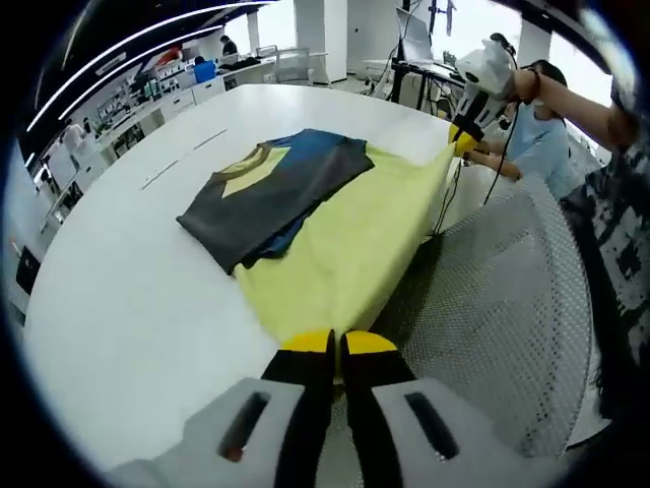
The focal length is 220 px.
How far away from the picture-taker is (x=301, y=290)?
0.730 ft

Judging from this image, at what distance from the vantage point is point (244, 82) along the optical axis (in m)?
2.60

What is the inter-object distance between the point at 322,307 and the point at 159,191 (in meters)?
0.43

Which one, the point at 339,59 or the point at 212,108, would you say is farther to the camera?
the point at 339,59

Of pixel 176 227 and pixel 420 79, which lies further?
pixel 420 79

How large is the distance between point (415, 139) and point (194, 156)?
53.6 cm

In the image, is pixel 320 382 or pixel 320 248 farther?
pixel 320 248

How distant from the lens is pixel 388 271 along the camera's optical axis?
143 millimetres

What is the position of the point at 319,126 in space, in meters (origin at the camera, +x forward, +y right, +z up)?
(0.466, -0.036, 0.270)

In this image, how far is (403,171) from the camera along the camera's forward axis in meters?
0.35

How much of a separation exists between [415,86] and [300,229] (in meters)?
1.93

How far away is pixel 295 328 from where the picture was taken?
0.20m

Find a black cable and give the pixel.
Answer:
(445,208)

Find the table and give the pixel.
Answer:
(122,305)

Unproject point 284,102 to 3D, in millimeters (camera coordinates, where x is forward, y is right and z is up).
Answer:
(616, -171, 469)

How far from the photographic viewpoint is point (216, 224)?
0.898 feet

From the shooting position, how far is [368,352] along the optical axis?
8.7cm

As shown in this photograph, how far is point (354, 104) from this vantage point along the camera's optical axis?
0.58 m

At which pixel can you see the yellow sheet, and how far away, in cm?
(345,249), 25.3 cm

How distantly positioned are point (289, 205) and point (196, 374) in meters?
0.25
